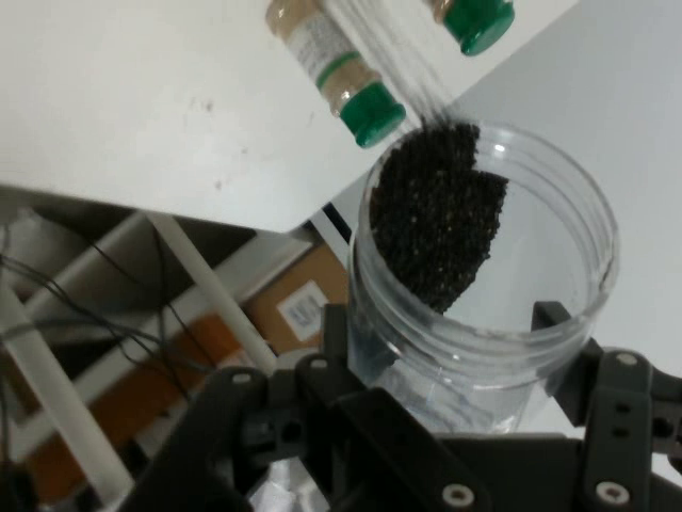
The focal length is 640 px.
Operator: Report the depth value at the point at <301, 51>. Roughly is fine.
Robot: roughly 0.39 meters
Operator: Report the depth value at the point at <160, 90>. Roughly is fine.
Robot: roughly 0.40 meters
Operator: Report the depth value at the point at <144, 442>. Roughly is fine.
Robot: roughly 1.29 meters
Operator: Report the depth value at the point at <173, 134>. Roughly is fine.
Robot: roughly 0.45 meters
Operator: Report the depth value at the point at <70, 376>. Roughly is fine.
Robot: roughly 1.59 meters
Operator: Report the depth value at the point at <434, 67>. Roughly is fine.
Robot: roughly 0.66 meters
